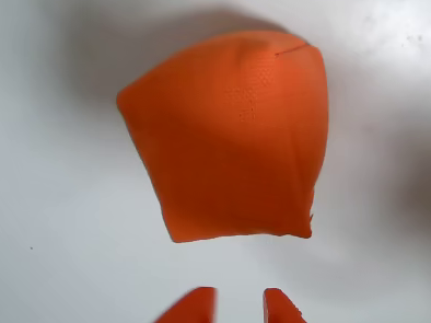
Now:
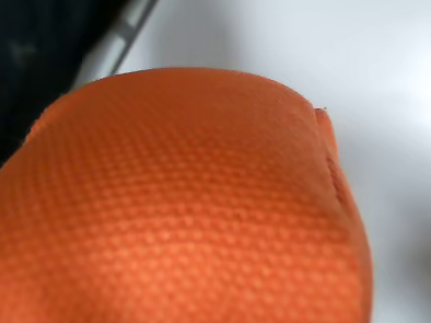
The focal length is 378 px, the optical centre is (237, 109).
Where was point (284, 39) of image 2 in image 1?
out of view
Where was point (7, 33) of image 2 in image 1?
out of view
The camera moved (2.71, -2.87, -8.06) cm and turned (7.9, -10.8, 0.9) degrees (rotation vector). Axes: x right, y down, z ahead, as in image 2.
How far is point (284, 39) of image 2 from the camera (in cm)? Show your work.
Match in image 1: out of view, so can't triangulate
Estimated depth ≈ 23.4 cm
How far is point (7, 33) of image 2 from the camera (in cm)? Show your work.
Match in image 1: out of view, so can't triangulate
Estimated depth ≈ 32.1 cm
